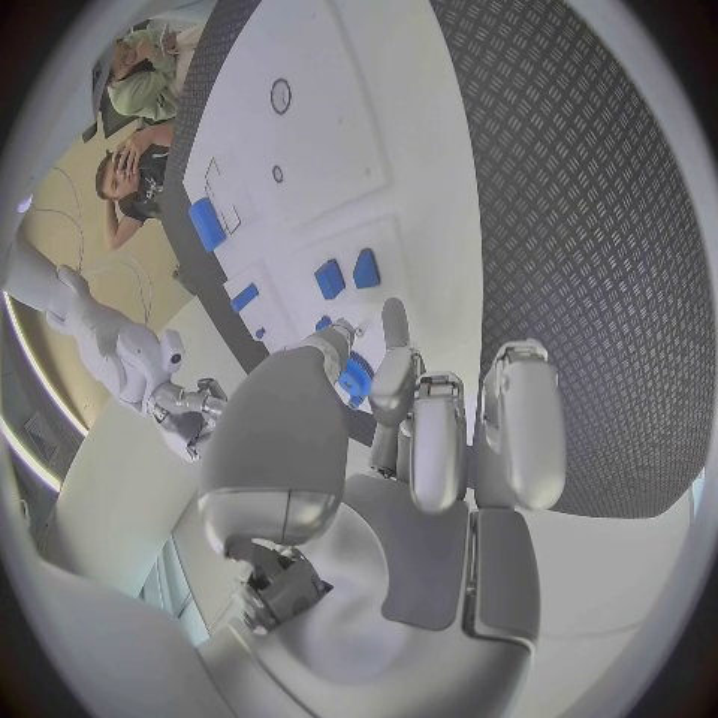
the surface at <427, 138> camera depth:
3.2 in
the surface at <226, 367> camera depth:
46.4 in
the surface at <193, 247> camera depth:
13.3 in
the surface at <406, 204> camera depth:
4.4 in
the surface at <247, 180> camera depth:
6.2 in
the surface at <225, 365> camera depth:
46.2 in
